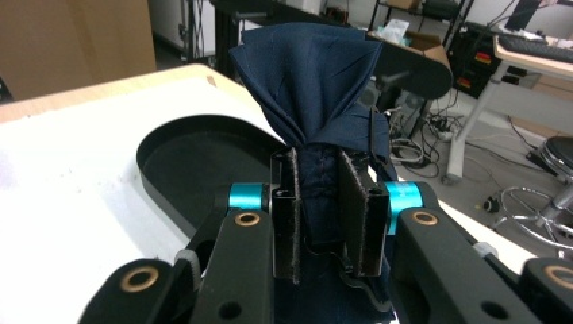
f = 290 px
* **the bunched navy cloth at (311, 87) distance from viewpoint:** 87 mm
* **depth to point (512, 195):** 1394 mm
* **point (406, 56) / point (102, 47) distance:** 1858 mm
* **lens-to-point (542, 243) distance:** 1160 mm
